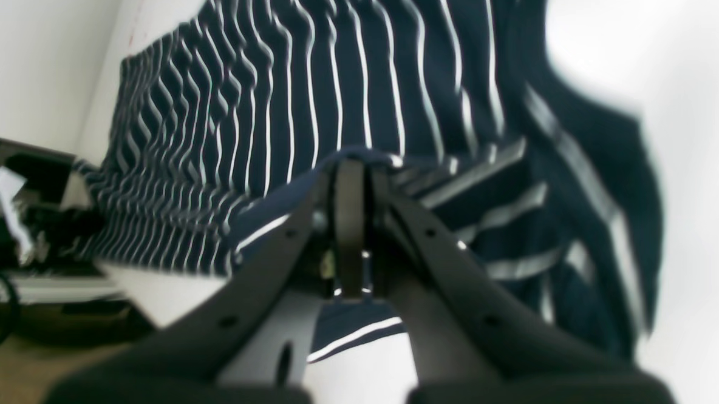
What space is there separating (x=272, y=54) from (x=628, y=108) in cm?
30.6

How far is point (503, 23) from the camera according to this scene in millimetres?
203

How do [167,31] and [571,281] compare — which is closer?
[571,281]

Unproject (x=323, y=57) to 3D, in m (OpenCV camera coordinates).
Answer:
(-0.031, -0.128, 0.295)

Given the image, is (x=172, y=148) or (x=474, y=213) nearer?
(x=474, y=213)

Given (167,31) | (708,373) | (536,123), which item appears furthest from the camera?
(167,31)

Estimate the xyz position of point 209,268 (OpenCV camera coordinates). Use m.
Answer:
(-0.152, 0.068, 0.340)

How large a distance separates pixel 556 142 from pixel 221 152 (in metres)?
0.322

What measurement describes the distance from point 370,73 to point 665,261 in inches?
8.45

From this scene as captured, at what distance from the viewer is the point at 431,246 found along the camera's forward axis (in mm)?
79

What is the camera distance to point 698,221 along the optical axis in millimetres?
138

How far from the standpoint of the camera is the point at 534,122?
0.182m

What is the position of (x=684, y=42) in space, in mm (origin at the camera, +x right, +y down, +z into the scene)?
(150, -74, 149)

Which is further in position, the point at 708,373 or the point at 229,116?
the point at 229,116

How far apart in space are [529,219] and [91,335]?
1075 millimetres

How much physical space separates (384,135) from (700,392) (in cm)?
20.6

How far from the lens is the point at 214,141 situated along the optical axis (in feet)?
1.243

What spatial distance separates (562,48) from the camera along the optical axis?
0.591 feet

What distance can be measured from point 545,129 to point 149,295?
0.450m

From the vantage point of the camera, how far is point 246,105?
0.354 meters

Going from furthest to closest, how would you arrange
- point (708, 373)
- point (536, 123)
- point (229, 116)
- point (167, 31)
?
point (167, 31) > point (229, 116) > point (536, 123) > point (708, 373)

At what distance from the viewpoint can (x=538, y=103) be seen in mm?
183

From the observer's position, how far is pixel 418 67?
0.769ft
